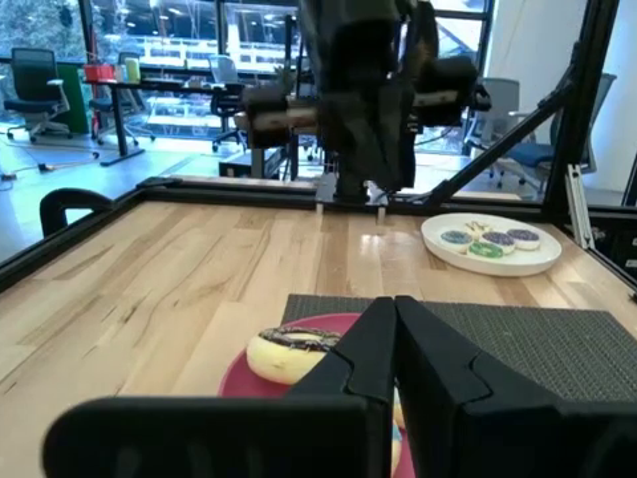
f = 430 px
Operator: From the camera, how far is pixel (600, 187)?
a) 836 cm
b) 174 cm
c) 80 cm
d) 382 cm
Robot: d) 382 cm
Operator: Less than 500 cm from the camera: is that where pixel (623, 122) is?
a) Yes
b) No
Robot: a) Yes
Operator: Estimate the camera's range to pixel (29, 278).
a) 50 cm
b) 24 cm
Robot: a) 50 cm
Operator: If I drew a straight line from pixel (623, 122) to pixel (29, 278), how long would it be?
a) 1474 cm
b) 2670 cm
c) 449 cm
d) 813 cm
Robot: c) 449 cm
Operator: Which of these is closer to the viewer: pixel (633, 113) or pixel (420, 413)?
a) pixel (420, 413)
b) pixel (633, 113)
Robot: a) pixel (420, 413)
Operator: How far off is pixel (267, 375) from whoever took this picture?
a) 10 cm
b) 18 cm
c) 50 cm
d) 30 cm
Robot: d) 30 cm
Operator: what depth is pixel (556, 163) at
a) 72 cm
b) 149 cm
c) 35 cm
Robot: a) 72 cm
